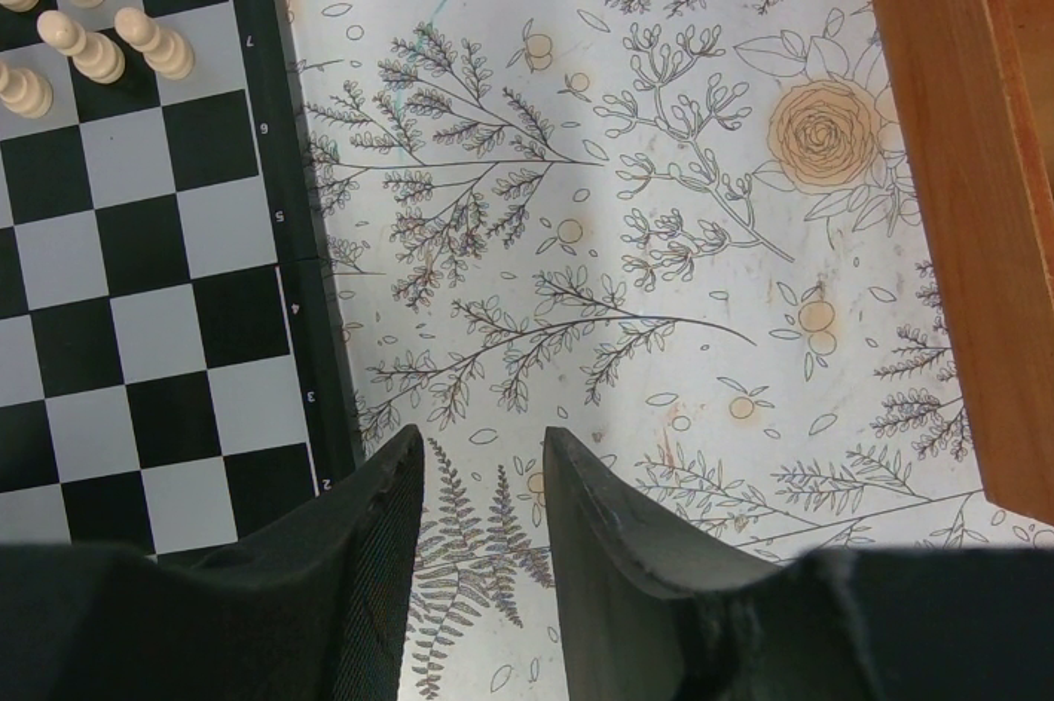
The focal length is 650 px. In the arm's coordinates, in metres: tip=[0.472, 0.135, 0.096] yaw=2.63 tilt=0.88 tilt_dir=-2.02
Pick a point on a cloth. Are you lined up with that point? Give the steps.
Cloth: pixel (626, 297)
Where the gripper would land if lowered vertically: (506, 414)
Offset right in the picture ≈ 0.044 m
Offset up in the picture ≈ 0.043 m
Picture right, in the arm's axes = (cos(yaw), sin(yaw)) = (cos(2.63), sin(2.63)) = (-0.872, 0.490)
Picture up, in the arm's axes = (-sin(yaw), cos(yaw)) = (-0.490, -0.872)
Move = offset right × picture right + offset up × picture up = 0.044 × (-0.872, 0.490) + 0.043 × (-0.490, -0.872) = (-0.059, -0.016) m
New position = tip + move = (0.472, 0.135) + (-0.059, -0.016) = (0.413, 0.119) m
Length of the move = √((-0.059)² + (-0.016)²) = 0.061 m
Lined up (within 0.02 m)? 0.061 ≥ 0.02, so no
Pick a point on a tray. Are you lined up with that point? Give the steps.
Tray: pixel (981, 268)
Where the gripper would land if lowered vertically: (506, 414)
Offset right in the picture ≈ 0.154 m
Offset up in the picture ≈ 0.049 m
Picture right, in the arm's axes = (cos(yaw), sin(yaw)) = (cos(2.63), sin(2.63)) = (-0.872, 0.490)
Picture up, in the arm's axes = (-sin(yaw), cos(yaw)) = (-0.490, -0.872)
Move = offset right × picture right + offset up × picture up = 0.154 × (-0.872, 0.490) + 0.049 × (-0.490, -0.872) = (-0.158, 0.033) m
New position = tip + move = (0.472, 0.135) + (-0.158, 0.033) = (0.314, 0.168) m
Length of the move = √((-0.158)² + 0.033²) = 0.161 m
Lined up (within 0.02 m)? 0.161 ≥ 0.02, so no
